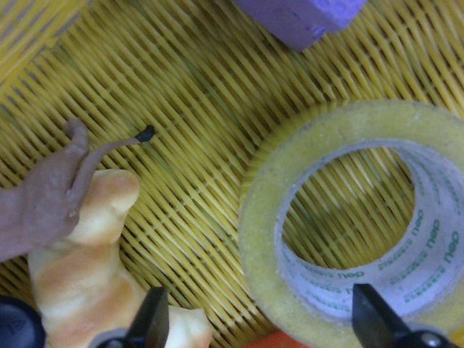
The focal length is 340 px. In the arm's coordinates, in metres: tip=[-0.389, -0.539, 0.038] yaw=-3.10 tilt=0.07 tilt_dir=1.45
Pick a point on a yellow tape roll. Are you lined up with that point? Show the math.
Yellow tape roll: pixel (305, 296)
Where the gripper would land: (259, 297)
Error right in the image ≈ 0.018 m
Error up in the image ≈ 0.008 m
Image right, in the arm's axes = (cos(yaw), sin(yaw)) = (cos(-3.10), sin(-3.10)) = (-0.999, -0.042)
Image up, in the arm's axes = (-sin(yaw), cos(yaw)) = (0.042, -0.999)
Move = error right × image right + error up × image up = 0.018 × (-0.999, -0.042) + 0.008 × (0.042, -0.999) = (-0.018, -0.009) m
Target = tip + move = (-0.389, -0.539) + (-0.018, -0.009) = (-0.407, -0.548) m
Distance to move = √((-0.018)² + (-0.009)²) = 0.02012 m
Lined up (within 0.02 m)? 0.02012 ≥ 0.02, so no
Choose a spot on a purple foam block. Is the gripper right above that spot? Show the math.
Purple foam block: pixel (299, 22)
Where the gripper would land: (259, 297)
Error right in the image ≈ 0.014 m
Error up in the image ≈ 0.120 m
Image right, in the arm's axes = (cos(yaw), sin(yaw)) = (cos(-3.10), sin(-3.10)) = (-0.999, -0.042)
Image up, in the arm's axes = (-sin(yaw), cos(yaw)) = (0.042, -0.999)
Move = error right × image right + error up × image up = 0.014 × (-0.999, -0.042) + 0.120 × (0.042, -0.999) = (-0.009, -0.120) m
Target = tip + move = (-0.389, -0.539) + (-0.009, -0.120) = (-0.398, -0.659) m
Distance to move = √((-0.009)² + (-0.120)²) = 0.120 m
Lined up (within 0.02 m)? 0.120 ≥ 0.02, so no
